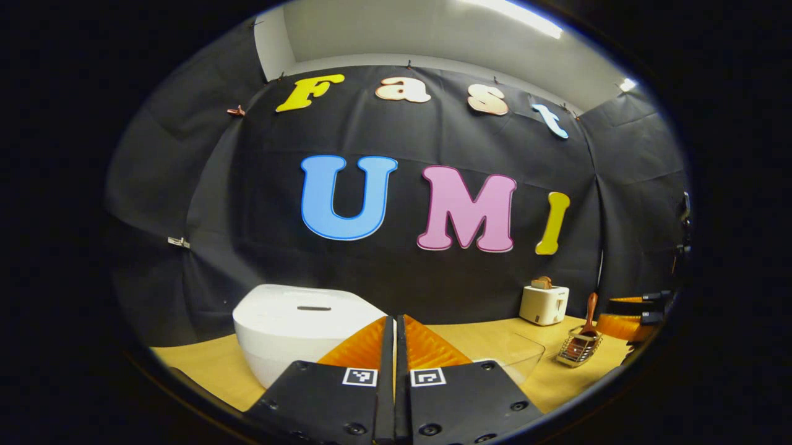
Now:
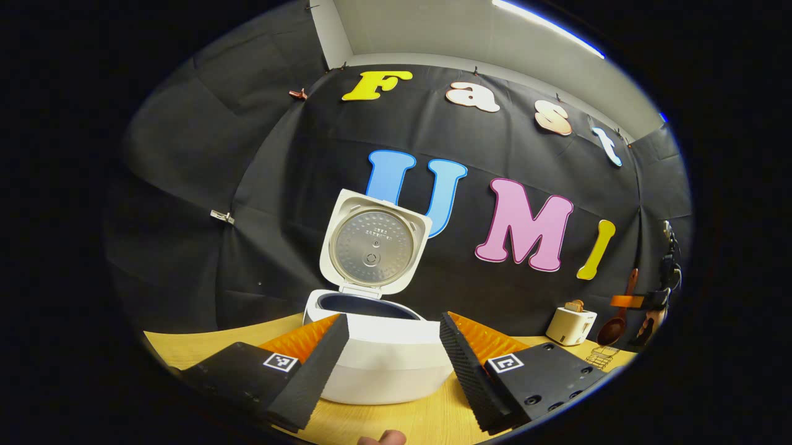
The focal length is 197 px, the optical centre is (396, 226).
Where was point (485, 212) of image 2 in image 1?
[421, 202]
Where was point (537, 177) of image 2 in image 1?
[472, 159]
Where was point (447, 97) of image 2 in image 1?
[376, 94]
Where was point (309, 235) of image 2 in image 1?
[258, 250]
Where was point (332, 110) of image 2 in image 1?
[267, 123]
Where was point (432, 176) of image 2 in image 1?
[363, 174]
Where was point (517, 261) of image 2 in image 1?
[464, 245]
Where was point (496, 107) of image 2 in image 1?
[427, 97]
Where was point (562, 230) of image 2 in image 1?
[508, 208]
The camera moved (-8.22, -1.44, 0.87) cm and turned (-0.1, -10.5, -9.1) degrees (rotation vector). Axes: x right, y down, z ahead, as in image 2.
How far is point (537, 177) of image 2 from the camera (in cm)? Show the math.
Same point in image 1: (472, 159)
Lens distortion: too large to triangulate
Estimated depth ≈ 55.4 cm
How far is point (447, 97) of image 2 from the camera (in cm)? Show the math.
Same point in image 1: (376, 94)
Lens distortion: too large to triangulate
Estimated depth ≈ 67.5 cm
